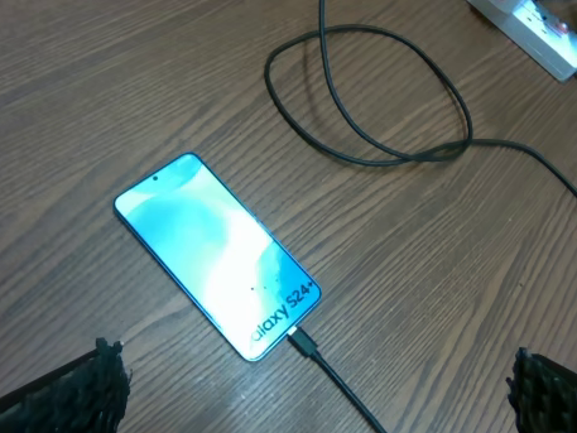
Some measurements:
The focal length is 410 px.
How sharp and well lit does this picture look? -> Fairly dim and slightly soft
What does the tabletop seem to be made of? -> Wood or wood-look laminate
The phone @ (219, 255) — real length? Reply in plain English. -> close to 0.157 metres
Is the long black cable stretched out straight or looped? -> It is looped loosely over itself on the table.
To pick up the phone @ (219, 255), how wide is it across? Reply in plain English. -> Something like 0.074 metres.
